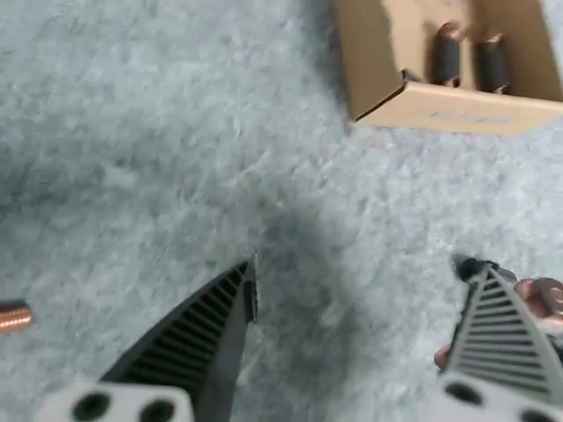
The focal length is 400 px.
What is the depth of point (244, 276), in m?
0.123
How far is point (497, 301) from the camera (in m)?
0.103
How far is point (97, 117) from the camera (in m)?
0.195
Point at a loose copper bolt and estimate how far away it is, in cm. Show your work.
Position in the image: (13, 315)
Endpoints: (16, 300), (16, 330)
Apparent size = 330 - 300 = 30 px
True size ≈ 1.3 cm
Depth = focal length × true size / apparent size = 400 × 1.3 / 30 = 17.3 cm
